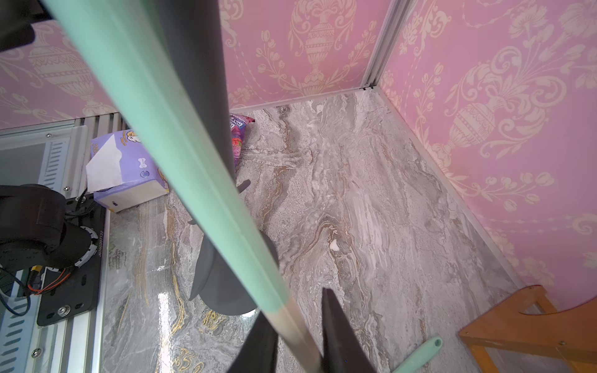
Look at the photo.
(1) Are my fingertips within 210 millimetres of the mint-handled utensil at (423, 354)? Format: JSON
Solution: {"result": false}
